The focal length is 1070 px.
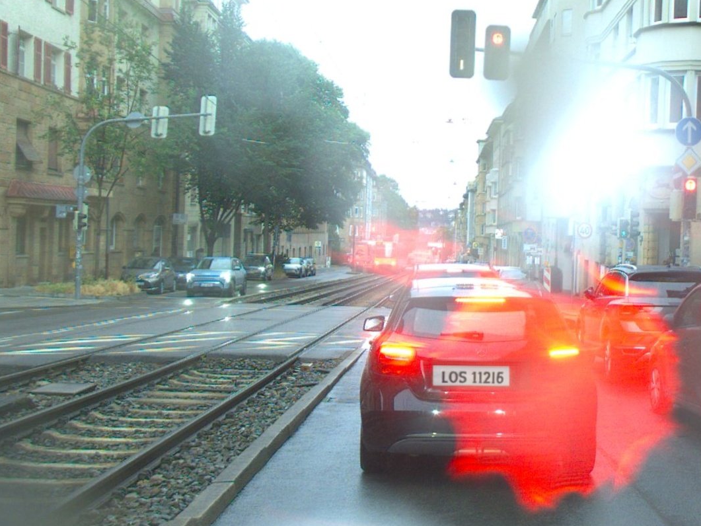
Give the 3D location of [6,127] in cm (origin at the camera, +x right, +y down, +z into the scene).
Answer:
(-1251, -474, 4085)

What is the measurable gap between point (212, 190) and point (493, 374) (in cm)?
5236

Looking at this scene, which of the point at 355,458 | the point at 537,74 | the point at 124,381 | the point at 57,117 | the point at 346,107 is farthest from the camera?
the point at 346,107

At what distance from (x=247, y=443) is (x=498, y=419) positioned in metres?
2.48

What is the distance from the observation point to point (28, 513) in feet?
24.0

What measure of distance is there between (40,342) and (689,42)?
2291 cm

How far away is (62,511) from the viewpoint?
660 cm

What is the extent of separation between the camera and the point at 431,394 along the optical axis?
753 centimetres

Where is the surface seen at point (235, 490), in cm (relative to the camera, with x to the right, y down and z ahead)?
(-74, 141, 709)

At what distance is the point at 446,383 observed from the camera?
7.52 metres

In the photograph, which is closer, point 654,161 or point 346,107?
point 654,161

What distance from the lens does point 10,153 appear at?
4123 centimetres

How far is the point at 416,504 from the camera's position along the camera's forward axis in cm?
749

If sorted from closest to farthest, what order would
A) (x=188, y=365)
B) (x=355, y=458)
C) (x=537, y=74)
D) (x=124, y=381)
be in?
(x=355, y=458), (x=124, y=381), (x=188, y=365), (x=537, y=74)

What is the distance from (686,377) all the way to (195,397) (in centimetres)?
595

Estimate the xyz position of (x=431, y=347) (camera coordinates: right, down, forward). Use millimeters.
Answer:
(574, 569, 7536)

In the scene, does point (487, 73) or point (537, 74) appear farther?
point (537, 74)

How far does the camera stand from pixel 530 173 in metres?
72.2

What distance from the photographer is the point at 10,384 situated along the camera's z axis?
13602 millimetres

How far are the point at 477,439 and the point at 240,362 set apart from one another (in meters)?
9.76

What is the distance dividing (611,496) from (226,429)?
4.43 metres

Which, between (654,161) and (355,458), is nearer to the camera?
(355,458)

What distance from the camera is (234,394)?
532 inches
